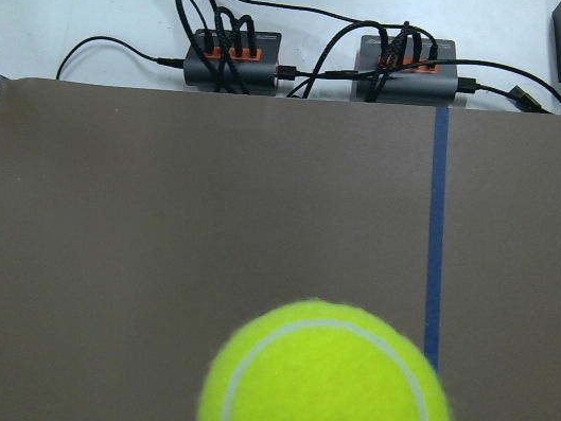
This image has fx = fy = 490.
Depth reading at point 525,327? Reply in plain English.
13.8 inches.
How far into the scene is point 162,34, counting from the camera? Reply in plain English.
Maybe 20.9 inches.
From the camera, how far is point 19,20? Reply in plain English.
Depth: 22.0 inches.
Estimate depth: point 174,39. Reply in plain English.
It's roughly 20.7 inches from the lens.
